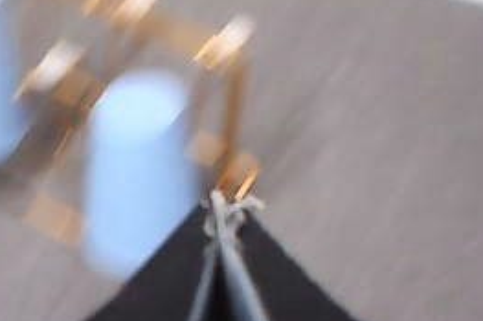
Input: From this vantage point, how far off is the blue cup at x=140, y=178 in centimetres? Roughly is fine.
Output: about 52 cm
